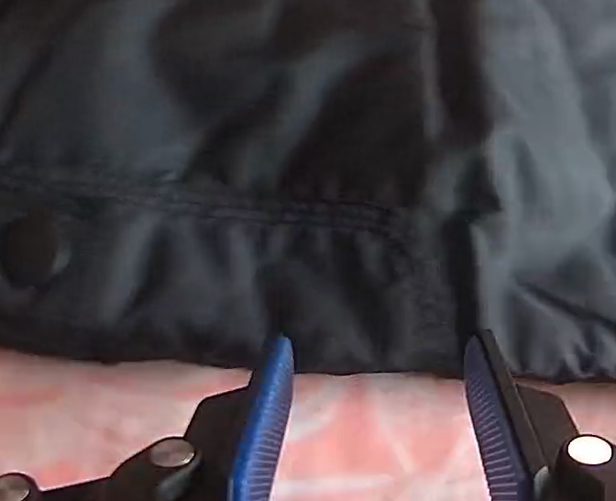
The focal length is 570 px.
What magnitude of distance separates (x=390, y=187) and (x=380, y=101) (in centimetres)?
2.7

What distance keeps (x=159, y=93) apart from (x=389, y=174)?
0.232 feet

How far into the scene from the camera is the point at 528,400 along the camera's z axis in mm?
88

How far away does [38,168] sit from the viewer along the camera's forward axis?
137 mm

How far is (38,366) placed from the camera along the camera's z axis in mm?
146

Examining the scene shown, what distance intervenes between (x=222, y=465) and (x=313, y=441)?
0.080m

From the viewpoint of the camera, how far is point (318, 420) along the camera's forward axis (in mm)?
156

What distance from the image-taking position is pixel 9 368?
0.472 feet

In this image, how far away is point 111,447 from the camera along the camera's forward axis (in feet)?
0.472

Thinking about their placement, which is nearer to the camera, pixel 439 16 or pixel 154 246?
pixel 154 246

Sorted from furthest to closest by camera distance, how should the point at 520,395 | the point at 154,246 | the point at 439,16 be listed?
the point at 439,16
the point at 154,246
the point at 520,395

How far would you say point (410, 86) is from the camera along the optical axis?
164mm

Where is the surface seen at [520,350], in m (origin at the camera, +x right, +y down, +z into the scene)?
(0.064, 0.031, 0.161)

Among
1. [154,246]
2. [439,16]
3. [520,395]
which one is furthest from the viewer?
[439,16]

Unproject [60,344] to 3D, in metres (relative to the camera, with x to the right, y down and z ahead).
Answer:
(-0.068, 0.026, 0.142)

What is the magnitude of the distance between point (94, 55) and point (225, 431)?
115mm

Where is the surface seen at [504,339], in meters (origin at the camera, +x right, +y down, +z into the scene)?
(0.058, 0.028, 0.159)

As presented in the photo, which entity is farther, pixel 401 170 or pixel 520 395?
pixel 401 170

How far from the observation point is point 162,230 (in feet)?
0.477

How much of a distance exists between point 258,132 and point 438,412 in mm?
99

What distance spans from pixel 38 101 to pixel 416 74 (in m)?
0.114

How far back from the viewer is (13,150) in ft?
0.445

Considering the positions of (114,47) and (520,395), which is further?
(114,47)
